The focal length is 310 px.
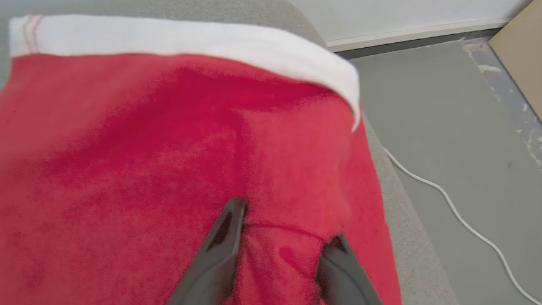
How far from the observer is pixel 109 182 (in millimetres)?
150

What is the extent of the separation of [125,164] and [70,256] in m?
0.050

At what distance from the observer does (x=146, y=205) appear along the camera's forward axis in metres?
0.150

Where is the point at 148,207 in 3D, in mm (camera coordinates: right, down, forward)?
(-62, 27, 150)

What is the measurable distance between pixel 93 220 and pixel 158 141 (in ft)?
0.162

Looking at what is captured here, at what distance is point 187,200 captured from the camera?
0.489 feet

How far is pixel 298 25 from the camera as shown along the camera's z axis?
1.043ft

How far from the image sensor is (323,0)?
511 millimetres

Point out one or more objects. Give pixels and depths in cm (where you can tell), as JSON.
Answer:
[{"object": "grey floor", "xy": [441, 126]}, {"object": "garment", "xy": [101, 158], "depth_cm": 15.0}, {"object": "white band", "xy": [182, 40]}, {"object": "white cable", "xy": [470, 229]}]

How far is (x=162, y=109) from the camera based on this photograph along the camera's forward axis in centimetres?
15.3

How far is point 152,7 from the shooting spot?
27.5 cm

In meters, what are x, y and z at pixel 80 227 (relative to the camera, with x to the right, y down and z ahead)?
(-0.092, 0.036, 0.142)

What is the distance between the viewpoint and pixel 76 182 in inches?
5.75
